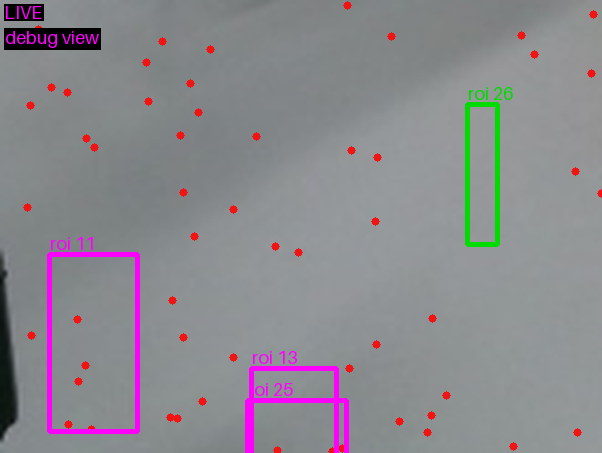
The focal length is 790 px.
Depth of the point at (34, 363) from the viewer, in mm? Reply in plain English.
Approximately 154 mm.
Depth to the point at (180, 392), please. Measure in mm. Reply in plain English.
Its depth is about 154 mm.
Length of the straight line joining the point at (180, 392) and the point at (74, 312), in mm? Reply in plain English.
Around 29 mm.
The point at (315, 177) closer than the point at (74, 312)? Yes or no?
No
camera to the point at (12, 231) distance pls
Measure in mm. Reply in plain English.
About 174 mm from the camera.
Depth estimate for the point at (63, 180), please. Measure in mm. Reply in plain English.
That's 185 mm.
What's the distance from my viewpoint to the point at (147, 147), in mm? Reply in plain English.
I'd estimate 195 mm.
